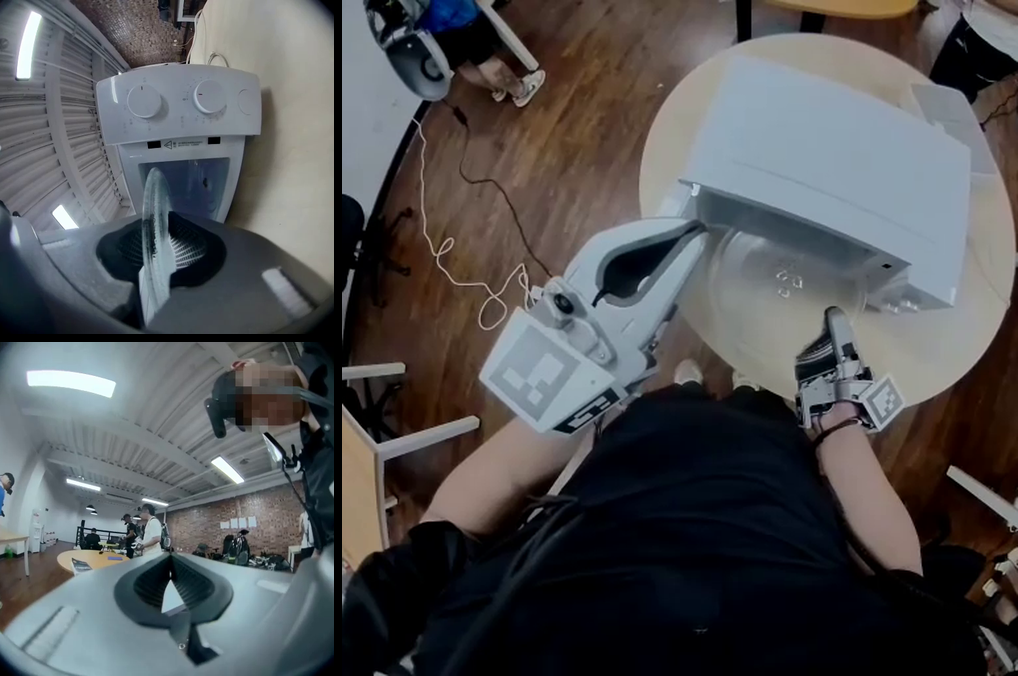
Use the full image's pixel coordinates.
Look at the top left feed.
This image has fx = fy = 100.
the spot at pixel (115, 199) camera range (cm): 287
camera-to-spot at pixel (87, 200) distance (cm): 151
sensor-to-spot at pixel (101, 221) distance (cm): 178
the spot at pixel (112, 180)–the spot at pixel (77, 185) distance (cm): 149
